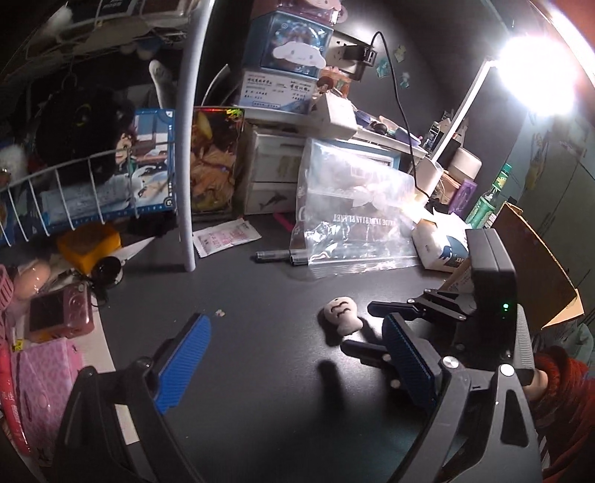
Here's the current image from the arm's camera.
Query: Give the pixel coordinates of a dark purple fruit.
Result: No dark purple fruit in view, so I can't say.
Query: Could you tell me how far apart pixel (303, 326) and pixel (279, 318) really are?
Result: Approx. 2.6 centimetres.
Query: Which one is more in the foreground, the dark bench at (260, 372) or pixel (481, 204)?
Result: The dark bench at (260, 372).
